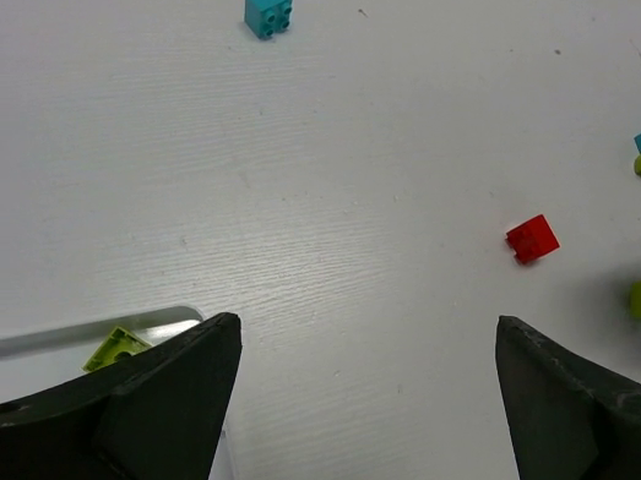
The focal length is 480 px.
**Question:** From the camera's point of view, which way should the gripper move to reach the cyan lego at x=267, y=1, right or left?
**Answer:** left

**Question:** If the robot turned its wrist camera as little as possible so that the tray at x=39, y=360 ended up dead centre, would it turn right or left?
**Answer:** left

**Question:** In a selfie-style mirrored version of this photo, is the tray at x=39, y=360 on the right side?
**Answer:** yes

